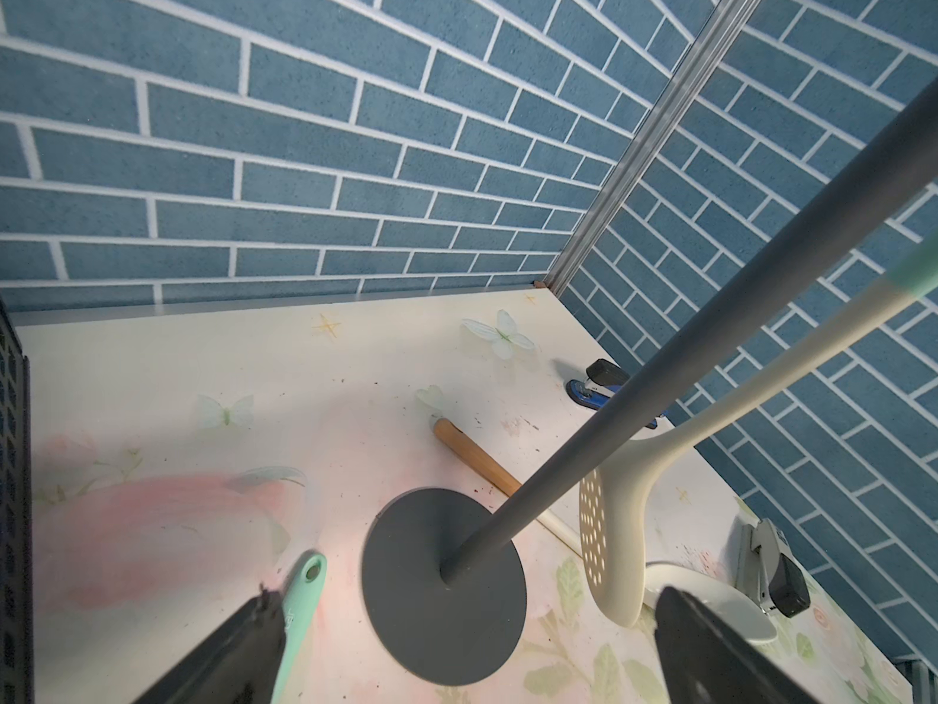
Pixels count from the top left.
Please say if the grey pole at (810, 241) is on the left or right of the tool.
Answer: Right
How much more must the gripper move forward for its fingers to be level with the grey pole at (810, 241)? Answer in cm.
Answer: Approximately 6.1 centimetres
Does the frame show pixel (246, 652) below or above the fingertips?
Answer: Below
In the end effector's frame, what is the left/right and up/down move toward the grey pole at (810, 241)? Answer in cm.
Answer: Right by 10.3 centimetres, then up by 6.7 centimetres
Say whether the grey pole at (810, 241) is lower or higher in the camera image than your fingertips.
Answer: Higher
